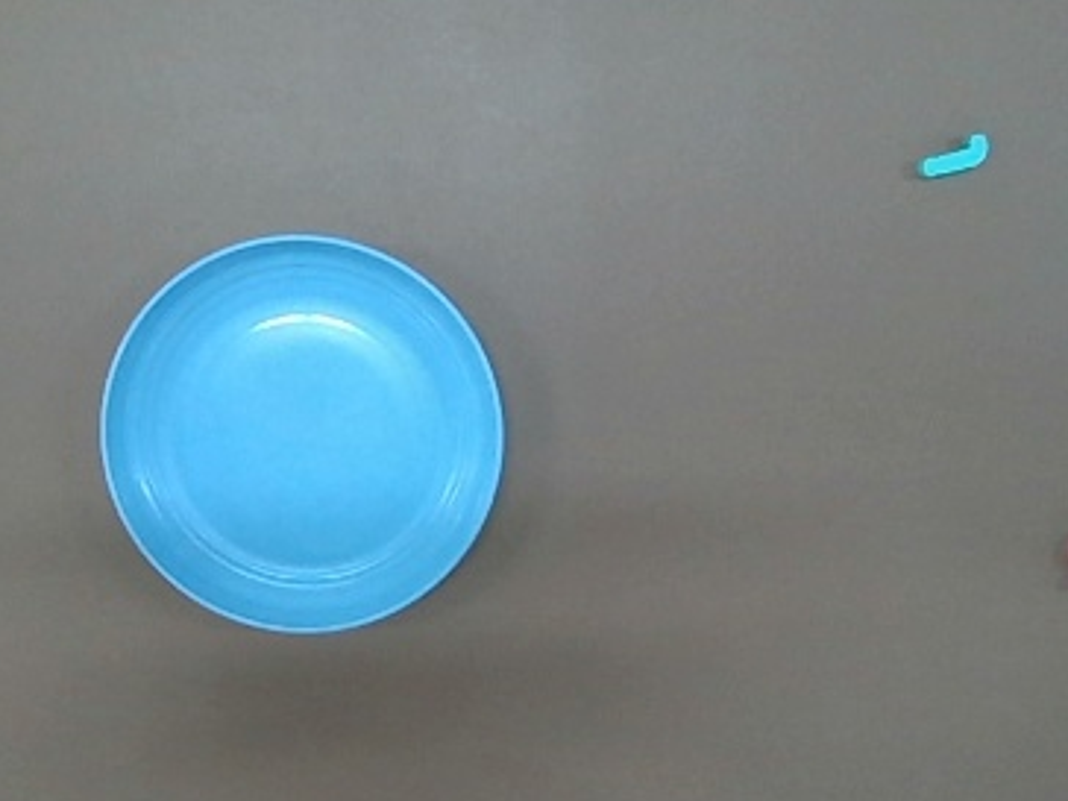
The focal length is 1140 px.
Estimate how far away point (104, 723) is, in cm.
61.0
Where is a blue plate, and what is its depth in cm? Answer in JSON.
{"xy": [300, 409], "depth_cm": 57.3}
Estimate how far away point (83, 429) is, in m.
0.581
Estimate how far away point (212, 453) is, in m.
0.577
